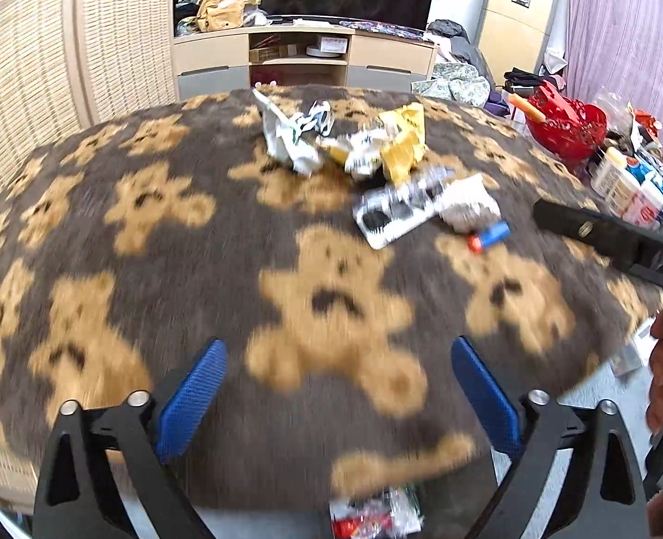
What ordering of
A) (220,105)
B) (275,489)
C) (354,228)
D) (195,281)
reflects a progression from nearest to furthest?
(275,489) → (195,281) → (354,228) → (220,105)

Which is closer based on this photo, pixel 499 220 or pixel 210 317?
pixel 210 317

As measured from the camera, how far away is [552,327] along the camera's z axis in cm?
16.7

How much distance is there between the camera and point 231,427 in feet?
0.39

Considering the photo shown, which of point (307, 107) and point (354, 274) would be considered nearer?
point (354, 274)

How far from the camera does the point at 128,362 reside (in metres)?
0.13

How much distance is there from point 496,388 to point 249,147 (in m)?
0.30

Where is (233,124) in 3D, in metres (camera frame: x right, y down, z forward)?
(-0.126, -0.184, 0.315)

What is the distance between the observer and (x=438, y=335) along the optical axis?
0.529ft

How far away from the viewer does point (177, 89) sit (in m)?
0.80

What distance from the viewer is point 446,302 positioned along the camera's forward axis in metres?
0.18

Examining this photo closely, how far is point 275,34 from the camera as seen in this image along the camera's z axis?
107.7cm

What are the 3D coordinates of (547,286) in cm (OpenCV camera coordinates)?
(18.3, 1.6, 19.0)

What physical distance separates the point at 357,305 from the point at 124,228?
0.650 feet

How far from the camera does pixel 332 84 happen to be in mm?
1342

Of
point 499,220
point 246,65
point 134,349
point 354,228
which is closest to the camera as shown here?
point 134,349

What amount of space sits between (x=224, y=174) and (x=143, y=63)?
772mm

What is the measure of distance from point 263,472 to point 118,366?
102 mm

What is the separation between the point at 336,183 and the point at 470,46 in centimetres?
194.4

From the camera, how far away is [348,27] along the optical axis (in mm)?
1069

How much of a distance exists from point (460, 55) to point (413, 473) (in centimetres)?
200.1

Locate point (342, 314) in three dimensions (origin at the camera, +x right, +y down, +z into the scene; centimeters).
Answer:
(0.6, 2.6, 16.6)

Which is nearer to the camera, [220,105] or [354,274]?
[354,274]
